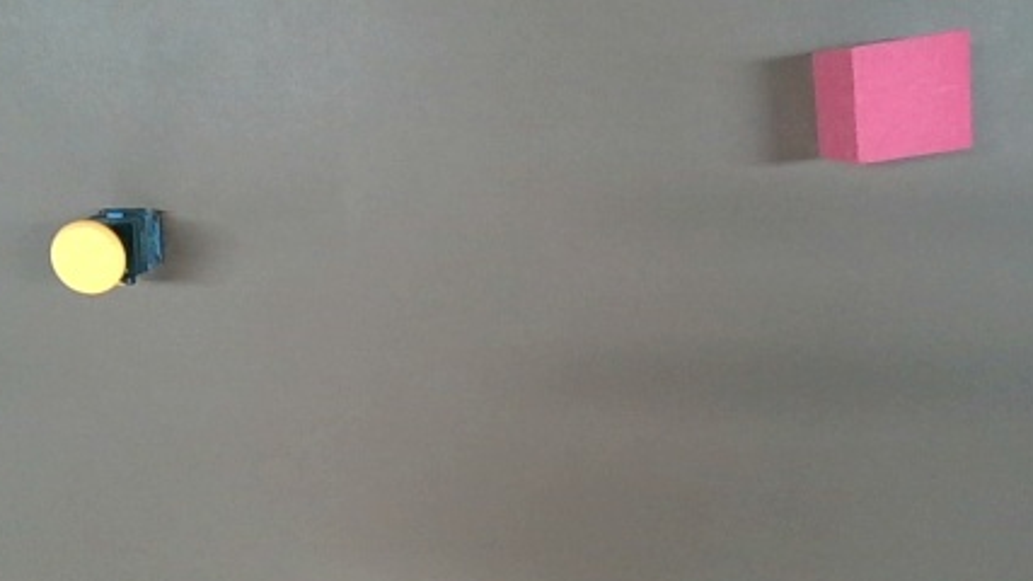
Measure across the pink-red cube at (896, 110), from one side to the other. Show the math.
Physical span ~ 5.8 cm
Edge pixels: (887, 43), (903, 158)
Apparent span = sqrt((903 - 887)**2 + (158 - 43)**2) = 116 px
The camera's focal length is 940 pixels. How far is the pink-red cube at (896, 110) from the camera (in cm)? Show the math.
Distance = focal length * physical span / apparent span = 940 * 5.8 / 116 = 47.0 cm
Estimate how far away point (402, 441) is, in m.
0.595
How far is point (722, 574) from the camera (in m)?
0.616
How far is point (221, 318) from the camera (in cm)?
57.5
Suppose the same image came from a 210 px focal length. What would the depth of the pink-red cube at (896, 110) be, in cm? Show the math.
Distance = focal length * physical span / apparent span = 210 * 5.8 / 116 = 10.5 cm
